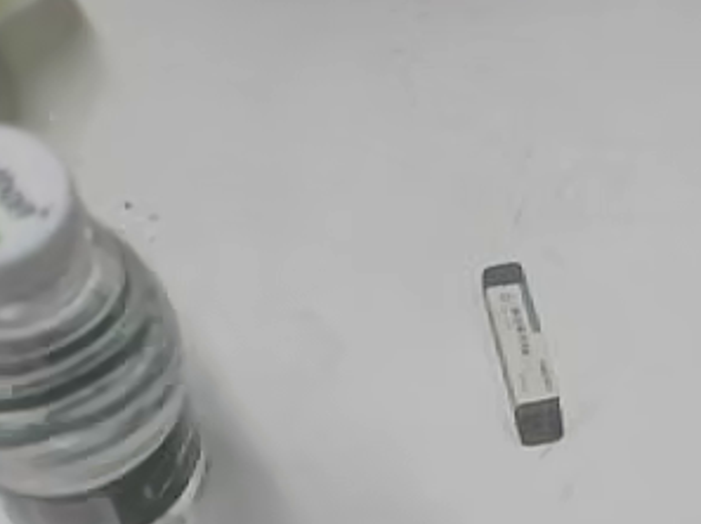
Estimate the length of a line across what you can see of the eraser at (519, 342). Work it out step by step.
Actual size ≈ 6.6 cm
Edges: (500, 264), (545, 445)
Apparent size = sqrt((545 - 500)^2 + (445 - 264)^2) = 187 px
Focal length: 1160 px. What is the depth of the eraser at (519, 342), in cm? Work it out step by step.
Distance = focal length * actual size / apparent size = 1160 * 6.6 / 187 = 40.9 cm
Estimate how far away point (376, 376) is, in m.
0.39
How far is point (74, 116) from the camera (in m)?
0.42
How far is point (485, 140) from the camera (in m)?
0.44
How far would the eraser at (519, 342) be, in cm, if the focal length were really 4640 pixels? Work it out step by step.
Distance = focal length * actual size / apparent size = 4640 * 6.6 / 187 = 163.8 cm
